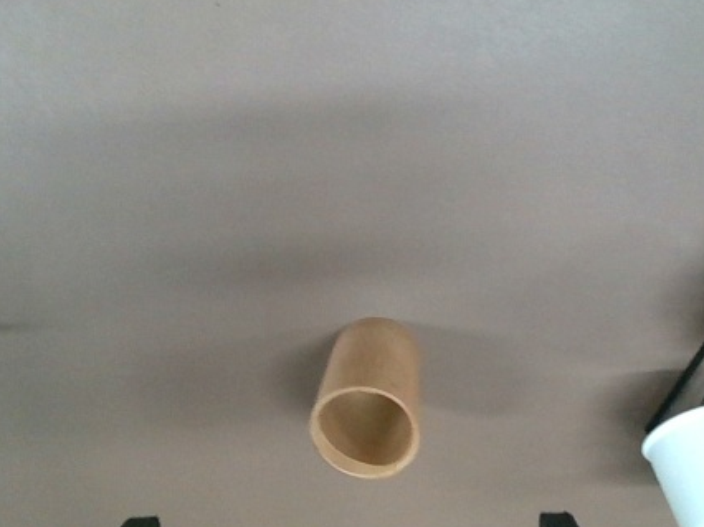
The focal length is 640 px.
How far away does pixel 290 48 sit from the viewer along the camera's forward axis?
0.508 meters

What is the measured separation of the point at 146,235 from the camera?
0.573m

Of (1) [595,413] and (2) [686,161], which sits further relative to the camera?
(1) [595,413]

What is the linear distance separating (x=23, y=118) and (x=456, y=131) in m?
0.357

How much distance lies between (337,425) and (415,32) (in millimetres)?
313

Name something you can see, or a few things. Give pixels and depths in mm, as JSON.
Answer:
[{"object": "tan wooden cylinder", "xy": [367, 418], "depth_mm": 541}]

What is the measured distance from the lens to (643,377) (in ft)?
1.857

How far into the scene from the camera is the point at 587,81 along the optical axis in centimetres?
49.0

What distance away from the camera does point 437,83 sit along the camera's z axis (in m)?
0.504

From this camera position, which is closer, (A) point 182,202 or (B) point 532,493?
(A) point 182,202

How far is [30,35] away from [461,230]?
37.9cm

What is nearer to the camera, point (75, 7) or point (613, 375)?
point (75, 7)

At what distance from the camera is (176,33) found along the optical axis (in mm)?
514

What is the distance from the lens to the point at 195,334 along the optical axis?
600mm

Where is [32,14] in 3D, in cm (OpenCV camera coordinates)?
(-24.9, -19.4, 52.1)

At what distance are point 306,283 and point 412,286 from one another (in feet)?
0.307

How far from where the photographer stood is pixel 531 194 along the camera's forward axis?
0.523 m

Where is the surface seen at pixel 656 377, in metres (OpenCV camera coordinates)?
(0.280, 0.105, 0.564)
